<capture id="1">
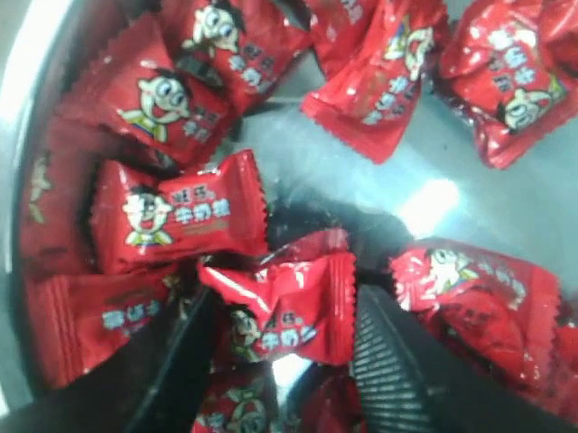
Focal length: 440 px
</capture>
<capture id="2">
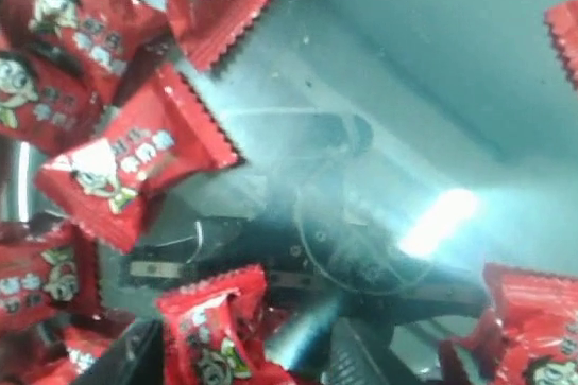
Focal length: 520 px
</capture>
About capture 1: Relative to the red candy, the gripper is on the right.
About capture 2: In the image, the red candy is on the left.
